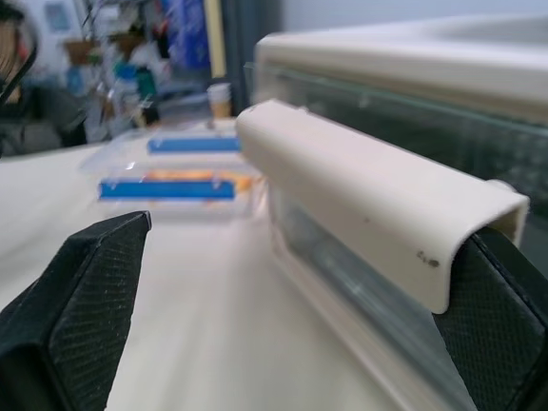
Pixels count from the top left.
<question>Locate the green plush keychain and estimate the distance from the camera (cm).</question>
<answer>The camera can't see the green plush keychain from here.</answer>
<question>How much distance separates the camera from the white bar handle at pixel (363,199)? Round it.</question>
<answer>10 cm.</answer>
